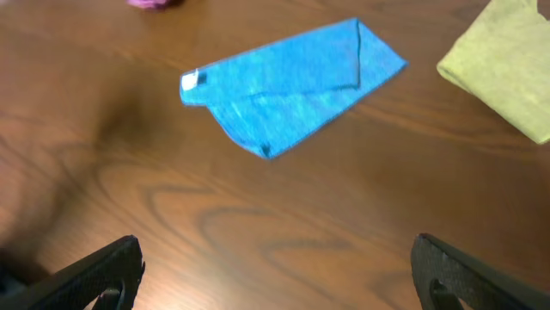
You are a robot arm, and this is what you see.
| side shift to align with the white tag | Left 14 cm |
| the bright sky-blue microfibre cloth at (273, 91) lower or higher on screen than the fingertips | Higher |
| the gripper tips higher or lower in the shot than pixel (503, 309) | Higher |
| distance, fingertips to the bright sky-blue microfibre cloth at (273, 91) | 38 cm |
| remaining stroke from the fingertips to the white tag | 41 cm |
